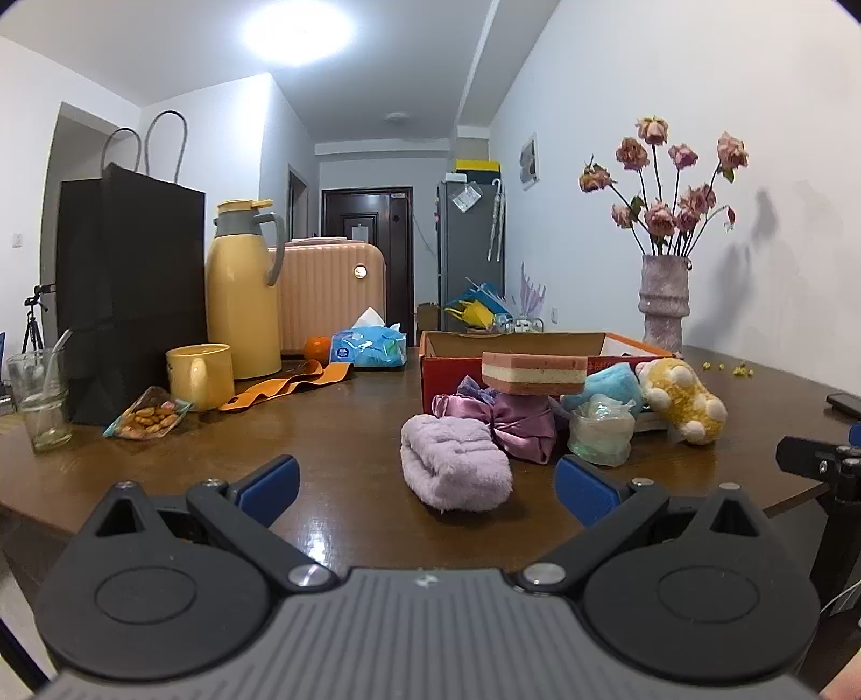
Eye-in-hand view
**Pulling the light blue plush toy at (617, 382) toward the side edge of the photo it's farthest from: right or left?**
left

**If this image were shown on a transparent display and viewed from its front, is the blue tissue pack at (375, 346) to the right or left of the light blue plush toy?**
left

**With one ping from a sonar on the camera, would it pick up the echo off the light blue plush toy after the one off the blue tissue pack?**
no

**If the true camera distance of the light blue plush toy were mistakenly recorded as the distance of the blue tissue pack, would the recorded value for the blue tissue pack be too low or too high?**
too low

